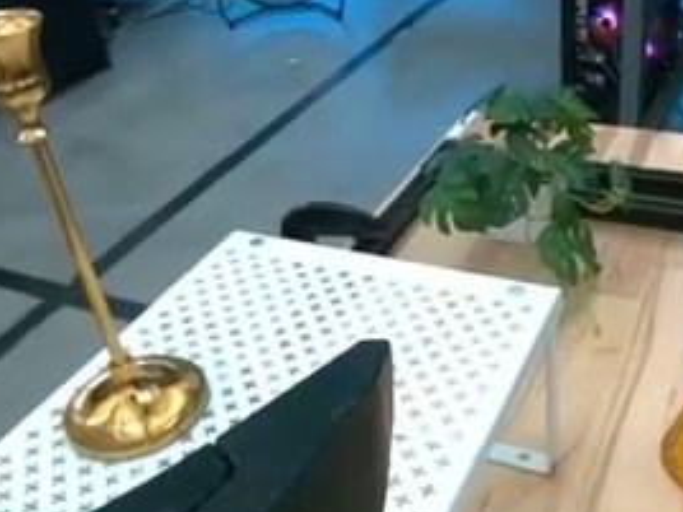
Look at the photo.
Q1. Looking at this photo, would you say the spot at (x=121, y=8) is nearer to the camera than the spot at (x=166, y=317)? Return a boolean.
A1. False

Q2. I want the one farther from the camera, the spot at (x=314, y=113) or the spot at (x=482, y=419).
A2. spot at (x=314, y=113)

Q3. How far back is the spot at (x=643, y=80) relative to the spot at (x=207, y=309), as seen by the camera (cm)? Leave out the unit.
A3. 150.1

Q4. how far between the spot at (x=314, y=113) and the spot at (x=482, y=419)
Answer in cm. Leave out the unit.
A4. 273.1

Q5. From where this photo was taken, how far away is the spot at (x=567, y=222) (cm)? Leave out the unit.
A5. 67.8

Q6. distance the spot at (x=643, y=80) and the spot at (x=121, y=8)
Answer in cm. Leave out the unit.
A6. 284.1

